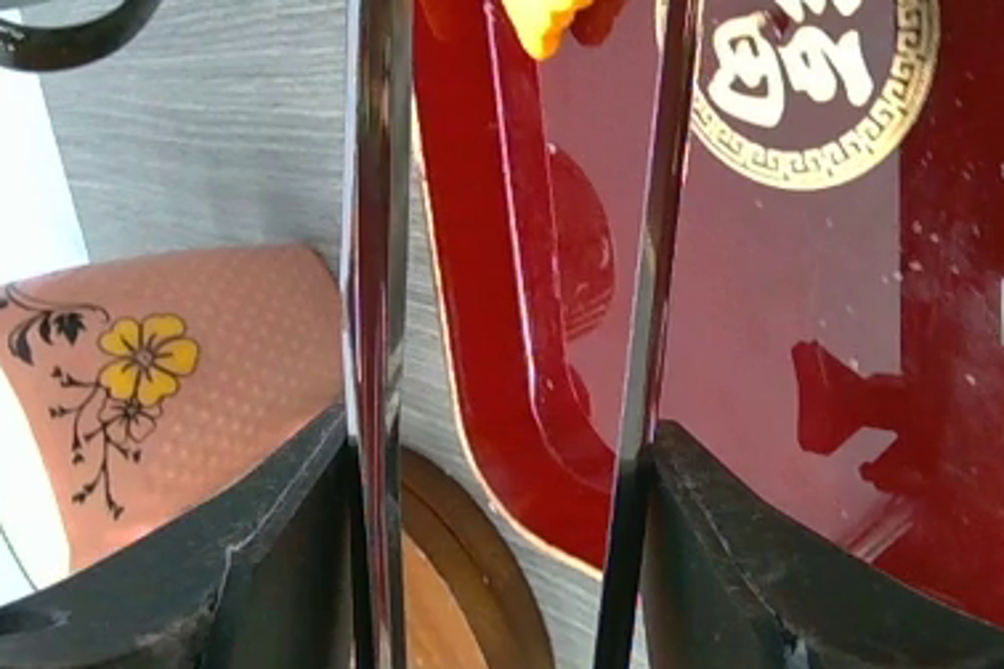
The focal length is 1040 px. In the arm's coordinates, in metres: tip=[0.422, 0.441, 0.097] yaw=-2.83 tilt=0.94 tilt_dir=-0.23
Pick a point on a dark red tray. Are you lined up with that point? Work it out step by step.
Dark red tray: at (1000, 351)
Spot straight below the gripper: (800, 304)
Gap right in the picture ≈ 0.036 m
Gap up in the picture ≈ 0.005 m (measured in the arm's xy plane; from this camera angle, the point appears below the landing spot)
Picture right, in the arm's axes = (cos(yaw), sin(yaw)) = (cos(-2.83), sin(-2.83)) = (-0.952, -0.307)
Picture up, in the arm's axes = (-sin(yaw), cos(yaw)) = (0.307, -0.952)
Move = gap right × picture right + gap up × picture up = 0.036 × (-0.952, -0.307) + 0.005 × (0.307, -0.952) = (-0.033, -0.016) m
Goal = tip + move = (0.422, 0.441) + (-0.033, -0.016) = (0.389, 0.425) m
Distance to move = √((-0.033)² + (-0.016)²) = 0.037 m
Lined up (within 0.02 m)? 0.037 ≥ 0.02, so no
